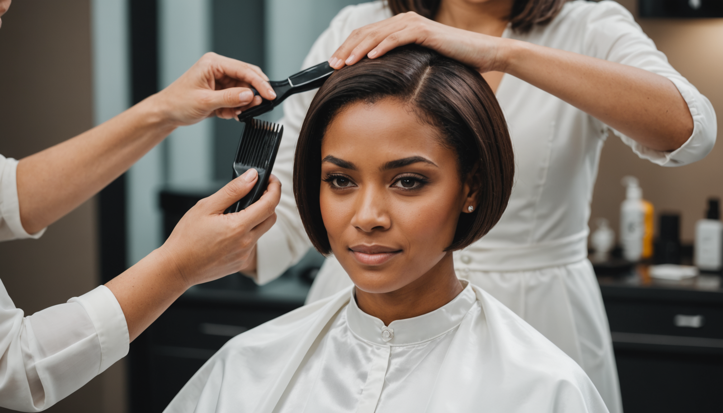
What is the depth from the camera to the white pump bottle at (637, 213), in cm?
260.0
